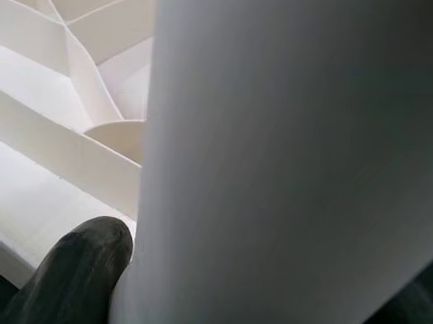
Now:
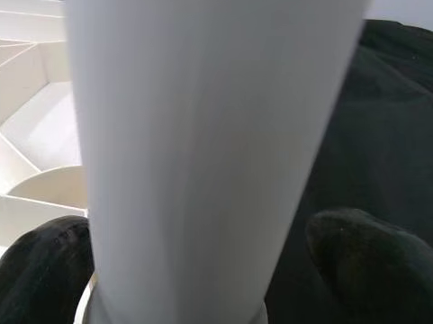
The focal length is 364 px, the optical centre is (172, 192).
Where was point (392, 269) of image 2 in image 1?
on the gripper
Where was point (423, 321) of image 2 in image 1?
out of view
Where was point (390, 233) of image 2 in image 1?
on the gripper
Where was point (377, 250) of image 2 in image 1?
on the gripper
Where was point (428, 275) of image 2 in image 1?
on the gripper
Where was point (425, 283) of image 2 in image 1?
on the gripper
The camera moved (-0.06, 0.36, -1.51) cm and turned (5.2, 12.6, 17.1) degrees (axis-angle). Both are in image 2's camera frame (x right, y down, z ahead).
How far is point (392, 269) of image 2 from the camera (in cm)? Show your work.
Match in image 1: it moves with the camera, so can't triangulate
Depth by eye ≈ 6.8 cm
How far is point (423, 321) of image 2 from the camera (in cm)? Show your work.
Match in image 1: out of view, so can't triangulate
Depth by eye ≈ 6.0 cm
